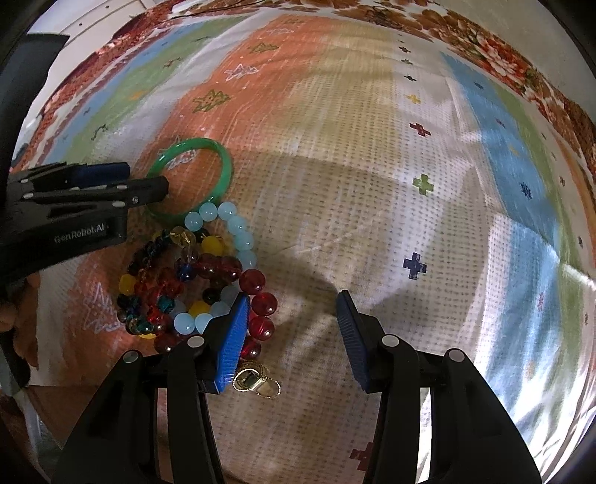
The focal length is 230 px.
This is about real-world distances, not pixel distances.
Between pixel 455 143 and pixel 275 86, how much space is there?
17.6cm

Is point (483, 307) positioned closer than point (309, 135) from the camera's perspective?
Yes

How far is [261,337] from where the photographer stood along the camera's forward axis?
108 mm

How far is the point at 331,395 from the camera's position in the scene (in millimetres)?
99

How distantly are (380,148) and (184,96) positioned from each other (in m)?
0.203

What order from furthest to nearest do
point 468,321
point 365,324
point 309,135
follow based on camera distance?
1. point 309,135
2. point 468,321
3. point 365,324

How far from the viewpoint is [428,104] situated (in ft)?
0.572

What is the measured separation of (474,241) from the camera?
0.120 m

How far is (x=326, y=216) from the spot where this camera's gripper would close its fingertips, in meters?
0.055

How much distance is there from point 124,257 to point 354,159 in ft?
0.568

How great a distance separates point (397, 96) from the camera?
175 mm

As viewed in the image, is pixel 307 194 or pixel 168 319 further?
pixel 307 194

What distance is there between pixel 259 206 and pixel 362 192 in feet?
0.211

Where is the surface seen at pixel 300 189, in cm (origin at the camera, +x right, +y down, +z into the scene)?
(0.2, -3.3, 13.8)

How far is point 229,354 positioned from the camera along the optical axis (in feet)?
0.247

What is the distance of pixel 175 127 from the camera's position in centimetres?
16.8

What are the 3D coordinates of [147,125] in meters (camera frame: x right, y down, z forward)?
(-0.150, -0.119, 0.171)

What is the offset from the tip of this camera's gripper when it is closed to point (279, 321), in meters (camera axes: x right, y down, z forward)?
(-0.010, 0.004, -0.015)

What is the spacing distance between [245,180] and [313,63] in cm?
17.7

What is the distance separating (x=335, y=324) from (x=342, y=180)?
0.285ft

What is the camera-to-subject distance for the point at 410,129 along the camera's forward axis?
0.513 ft

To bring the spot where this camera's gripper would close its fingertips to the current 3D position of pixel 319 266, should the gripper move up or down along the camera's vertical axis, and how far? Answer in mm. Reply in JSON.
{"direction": "up", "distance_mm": 24}

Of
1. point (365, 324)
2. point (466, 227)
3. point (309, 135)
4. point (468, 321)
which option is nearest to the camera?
point (365, 324)

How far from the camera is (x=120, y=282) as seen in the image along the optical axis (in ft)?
0.380

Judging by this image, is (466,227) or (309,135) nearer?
(466,227)

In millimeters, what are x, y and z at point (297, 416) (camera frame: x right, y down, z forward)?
(0, 91, 95)

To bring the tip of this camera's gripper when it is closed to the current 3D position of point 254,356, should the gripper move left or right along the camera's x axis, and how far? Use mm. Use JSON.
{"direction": "left", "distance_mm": 23}
